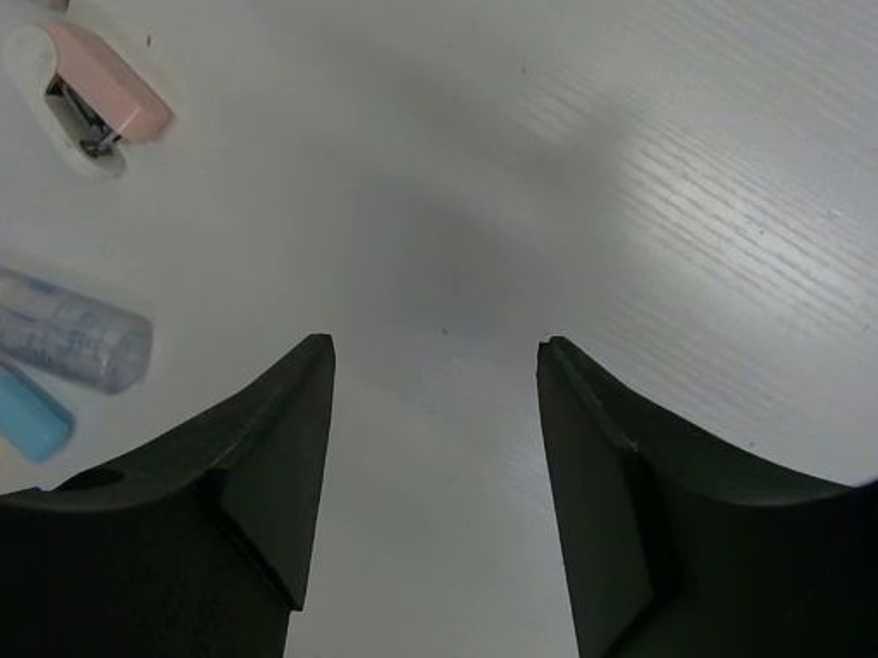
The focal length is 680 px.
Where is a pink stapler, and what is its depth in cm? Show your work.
Pixel: (92, 102)
Edge pixels: (43, 125), (118, 53)
Size in the image = sqrt((118 - 43)^2 + (125 - 53)^2) = 104 px
Physical size: about 4.2 cm
Depth = focal length * physical size / size in the image = 680 * 4.2 / 104 = 27.5 cm
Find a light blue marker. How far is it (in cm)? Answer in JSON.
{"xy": [14, 407], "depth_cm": 31.2}
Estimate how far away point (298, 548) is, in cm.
10.9
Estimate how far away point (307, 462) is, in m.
0.117
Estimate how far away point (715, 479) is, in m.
0.070
